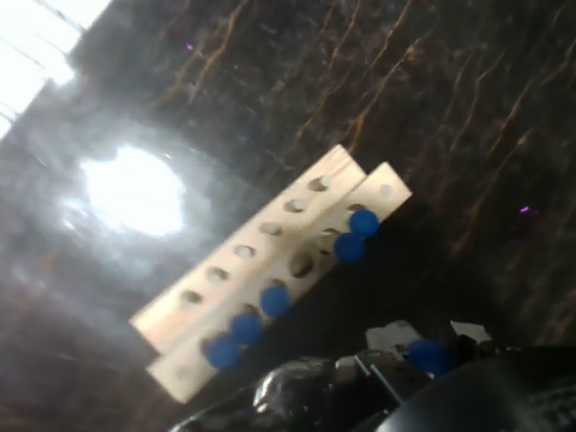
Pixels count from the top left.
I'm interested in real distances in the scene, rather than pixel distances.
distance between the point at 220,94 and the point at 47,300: 8.9 in
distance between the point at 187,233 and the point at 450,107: 11.0 in
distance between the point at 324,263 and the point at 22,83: 11.3 in
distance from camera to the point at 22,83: 18.3 in
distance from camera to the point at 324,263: 16.5 in
